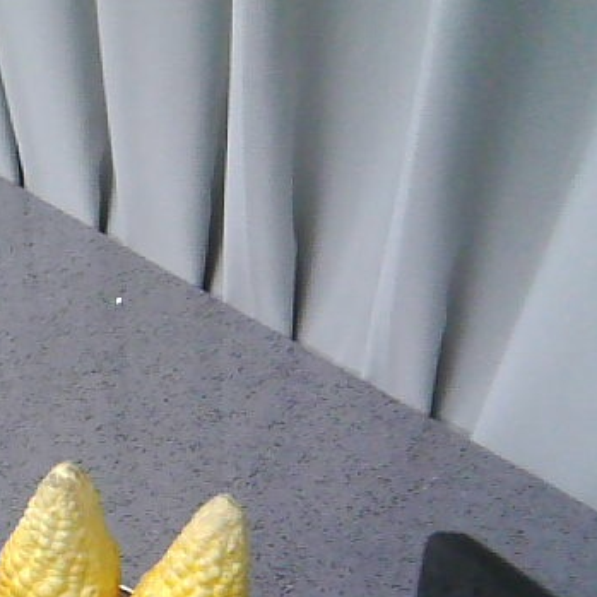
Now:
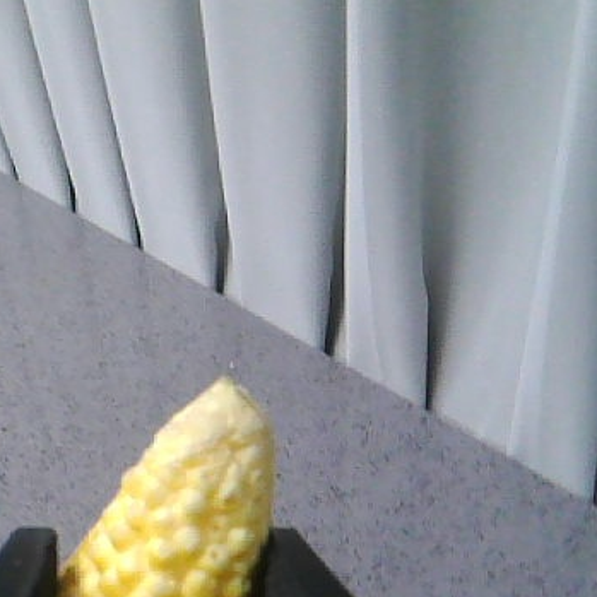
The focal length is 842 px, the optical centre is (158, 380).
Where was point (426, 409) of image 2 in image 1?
[293, 339]
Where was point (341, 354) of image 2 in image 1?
[218, 291]
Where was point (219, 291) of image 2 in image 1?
[103, 230]
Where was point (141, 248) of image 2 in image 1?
[24, 187]
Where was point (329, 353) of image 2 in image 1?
[207, 289]
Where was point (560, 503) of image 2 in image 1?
[404, 418]
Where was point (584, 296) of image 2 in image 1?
[428, 240]
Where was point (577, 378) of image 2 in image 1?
[421, 310]
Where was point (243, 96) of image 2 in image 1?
[132, 45]
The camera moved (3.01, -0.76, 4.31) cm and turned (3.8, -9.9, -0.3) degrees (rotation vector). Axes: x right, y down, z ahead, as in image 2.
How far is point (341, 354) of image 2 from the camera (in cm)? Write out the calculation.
In image 1: (218, 291)
Lens distortion: small
Corrected for the turn = (218, 291) rotated by (-3.8, 9.9, 0.3) degrees = (367, 346)
Disparity in x = 367 - 341 = 26 px
Pixels from centre = 367 - 158 = 209 px
Depth = (focal length * move right - pixels from centre * move ahead) / disparity = (842 * 3.01 - 209 * 4.31) / 26 = (2534.42 - 900.79) / 26 = 1633.63 / 26 = 62.8 cm
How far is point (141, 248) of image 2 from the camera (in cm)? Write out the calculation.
In image 1: (24, 187)
Lens distortion: small
Corrected for the turn = (24, 187) rotated by (-3.8, 9.9, 0.3) degrees = (172, 247)
Disparity in x = 172 - 141 = 31 px
Pixels from centre = 172 - 158 = 14 px
Depth = (focal length * move right - pixels from centre * move ahead) / disparity = (842 * 3.01 - 14 * 4.31) / 31 = (2534.42 - 60.34) / 31 = 2474.08 / 31 = 79.8 cm
